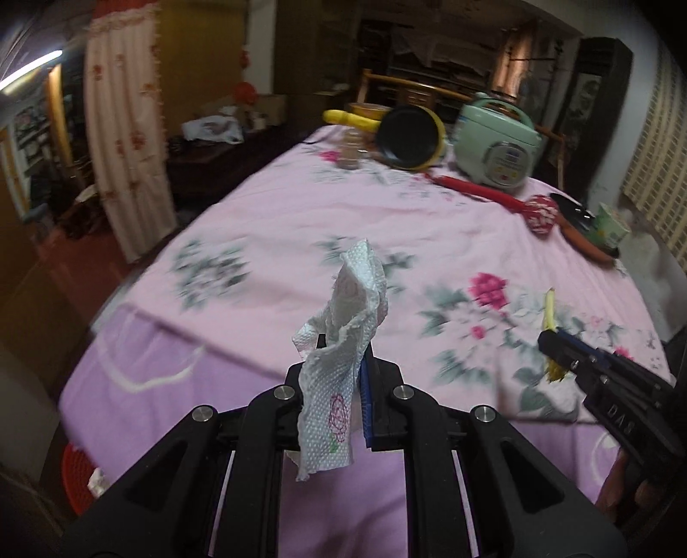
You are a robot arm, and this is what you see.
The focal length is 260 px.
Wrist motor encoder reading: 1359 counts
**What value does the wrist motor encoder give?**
1359 counts

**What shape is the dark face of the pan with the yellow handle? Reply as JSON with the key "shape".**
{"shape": "round"}

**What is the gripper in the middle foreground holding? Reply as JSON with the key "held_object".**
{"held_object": "white patterned paper towel or tissue"}

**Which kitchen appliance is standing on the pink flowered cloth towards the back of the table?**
A light green rice cooker is standing on the pink flowered cloth.

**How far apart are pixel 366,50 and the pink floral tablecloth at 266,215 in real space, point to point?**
Around 527.7 centimeters

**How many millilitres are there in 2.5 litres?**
2500 millilitres

